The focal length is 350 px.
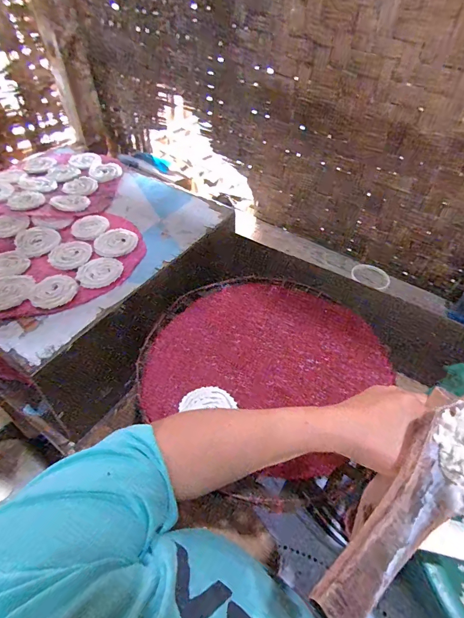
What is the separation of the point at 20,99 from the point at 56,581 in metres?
1.27

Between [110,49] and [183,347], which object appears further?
[110,49]

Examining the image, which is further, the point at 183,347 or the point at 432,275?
the point at 432,275

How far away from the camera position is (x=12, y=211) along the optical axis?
730 millimetres

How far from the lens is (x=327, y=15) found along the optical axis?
62.1 centimetres

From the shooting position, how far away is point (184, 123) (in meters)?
1.43

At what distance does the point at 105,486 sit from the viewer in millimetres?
265

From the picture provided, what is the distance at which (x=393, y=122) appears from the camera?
65.9 centimetres

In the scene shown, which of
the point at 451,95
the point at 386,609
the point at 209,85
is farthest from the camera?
the point at 209,85

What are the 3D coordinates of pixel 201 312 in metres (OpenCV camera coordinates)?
(-0.054, 0.005, 0.609)

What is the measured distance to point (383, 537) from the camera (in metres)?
0.23

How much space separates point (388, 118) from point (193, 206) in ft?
1.38

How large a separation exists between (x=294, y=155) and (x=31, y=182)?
65.6 centimetres

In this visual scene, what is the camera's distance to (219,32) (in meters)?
0.77

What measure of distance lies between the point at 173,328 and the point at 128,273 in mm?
144

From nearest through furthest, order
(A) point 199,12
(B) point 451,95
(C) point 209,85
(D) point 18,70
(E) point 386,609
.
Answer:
(E) point 386,609 < (B) point 451,95 < (A) point 199,12 < (C) point 209,85 < (D) point 18,70

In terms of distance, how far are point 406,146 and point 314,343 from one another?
421mm

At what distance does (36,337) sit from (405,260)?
77.8cm

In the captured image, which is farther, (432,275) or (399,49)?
(432,275)

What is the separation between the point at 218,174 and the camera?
3.711ft

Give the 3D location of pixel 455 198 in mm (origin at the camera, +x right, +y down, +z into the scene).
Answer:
(424, -211, 678)

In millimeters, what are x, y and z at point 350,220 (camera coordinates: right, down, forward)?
(285, -214, 855)

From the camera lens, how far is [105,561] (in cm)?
21.2
